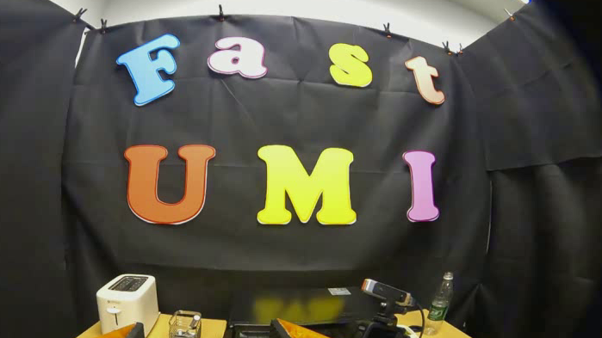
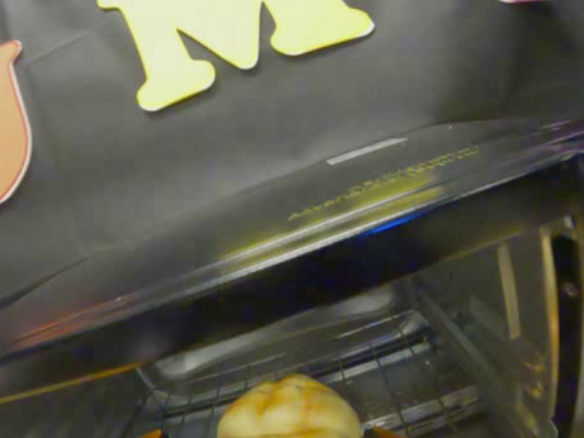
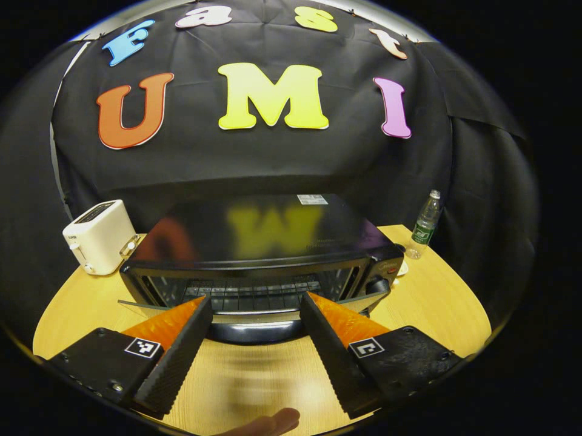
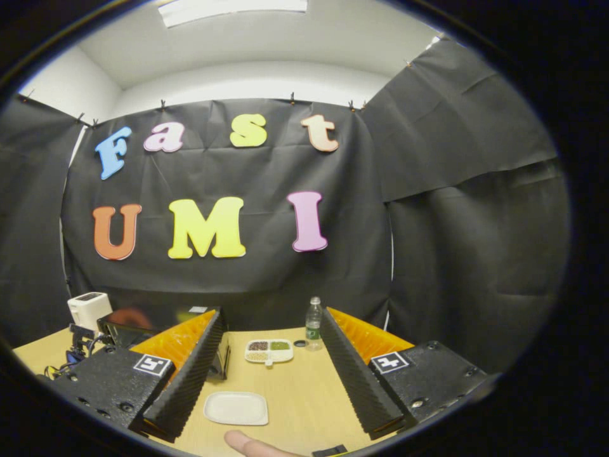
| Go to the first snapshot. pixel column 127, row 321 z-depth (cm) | 42.7 |
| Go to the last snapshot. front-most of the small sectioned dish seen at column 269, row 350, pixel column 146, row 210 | small sectioned dish seen at column 269, row 350 |
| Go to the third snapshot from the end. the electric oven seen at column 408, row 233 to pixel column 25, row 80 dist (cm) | 67.1 |
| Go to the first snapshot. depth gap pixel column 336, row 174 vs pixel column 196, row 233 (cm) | 15.0 |
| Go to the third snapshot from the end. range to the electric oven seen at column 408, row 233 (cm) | 7.8 |
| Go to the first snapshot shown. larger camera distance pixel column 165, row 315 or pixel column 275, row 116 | pixel column 275, row 116 |
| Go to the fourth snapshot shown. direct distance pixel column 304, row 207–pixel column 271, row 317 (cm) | 58.7 |
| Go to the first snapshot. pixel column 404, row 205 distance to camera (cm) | 91.6 |
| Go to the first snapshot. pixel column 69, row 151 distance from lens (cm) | 67.7 |
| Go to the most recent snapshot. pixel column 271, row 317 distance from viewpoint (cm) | 82.1 |
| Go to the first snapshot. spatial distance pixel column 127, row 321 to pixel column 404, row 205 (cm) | 91.5 |
